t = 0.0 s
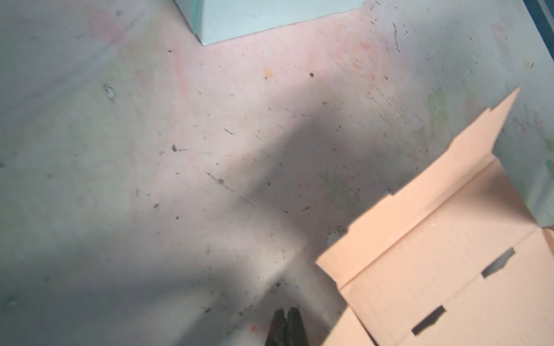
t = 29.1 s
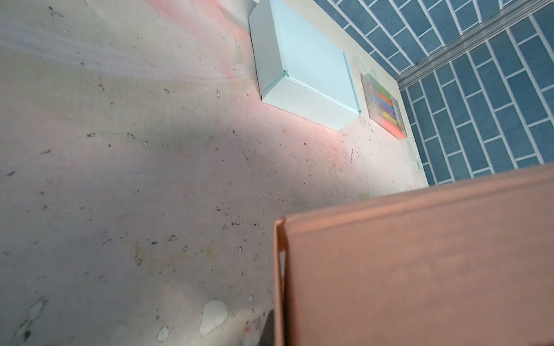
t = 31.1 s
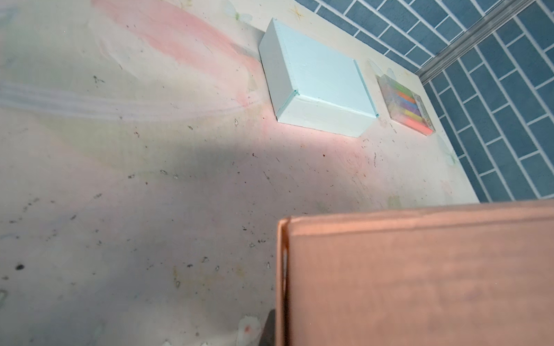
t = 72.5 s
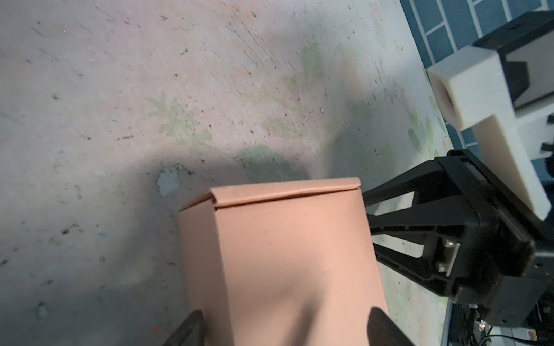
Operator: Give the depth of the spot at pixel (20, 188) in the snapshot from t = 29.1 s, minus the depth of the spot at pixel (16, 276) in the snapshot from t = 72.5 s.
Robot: 4.1 cm
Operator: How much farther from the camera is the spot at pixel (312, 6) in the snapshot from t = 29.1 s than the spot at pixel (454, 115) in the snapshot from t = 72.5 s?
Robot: 32.7 cm
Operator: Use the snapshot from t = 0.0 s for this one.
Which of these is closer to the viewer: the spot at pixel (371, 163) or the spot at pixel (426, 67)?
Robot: the spot at pixel (371, 163)
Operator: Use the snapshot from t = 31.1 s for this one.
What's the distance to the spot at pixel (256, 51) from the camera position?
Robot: 31.4 cm
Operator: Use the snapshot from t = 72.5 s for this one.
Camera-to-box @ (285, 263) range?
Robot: 9.9 cm
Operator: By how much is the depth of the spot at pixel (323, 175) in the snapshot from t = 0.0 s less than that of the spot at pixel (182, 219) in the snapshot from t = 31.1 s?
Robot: 2.9 cm
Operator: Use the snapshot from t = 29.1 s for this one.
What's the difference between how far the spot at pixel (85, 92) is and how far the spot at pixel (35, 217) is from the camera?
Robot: 3.4 cm
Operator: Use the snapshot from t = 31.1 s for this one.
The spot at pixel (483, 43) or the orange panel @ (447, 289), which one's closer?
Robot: the orange panel @ (447, 289)
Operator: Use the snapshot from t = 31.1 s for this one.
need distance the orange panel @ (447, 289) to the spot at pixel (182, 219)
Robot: 16.8 cm
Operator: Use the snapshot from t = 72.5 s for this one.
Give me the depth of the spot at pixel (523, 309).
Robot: 11.9 cm
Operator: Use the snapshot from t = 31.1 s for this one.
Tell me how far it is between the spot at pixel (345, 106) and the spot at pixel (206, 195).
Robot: 19.8 cm
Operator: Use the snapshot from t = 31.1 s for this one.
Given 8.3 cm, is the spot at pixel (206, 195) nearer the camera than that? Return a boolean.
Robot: false
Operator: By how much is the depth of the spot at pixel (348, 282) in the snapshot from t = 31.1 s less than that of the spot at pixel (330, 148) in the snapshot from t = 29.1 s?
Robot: 28.1 cm
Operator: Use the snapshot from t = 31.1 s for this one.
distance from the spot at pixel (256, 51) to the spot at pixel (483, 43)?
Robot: 68.1 cm
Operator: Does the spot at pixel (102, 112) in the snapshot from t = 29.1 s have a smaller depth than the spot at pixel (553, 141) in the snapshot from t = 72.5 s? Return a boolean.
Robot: false
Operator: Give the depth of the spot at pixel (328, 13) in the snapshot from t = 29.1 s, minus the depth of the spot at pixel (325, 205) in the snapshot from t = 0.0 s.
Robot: 39.0 cm
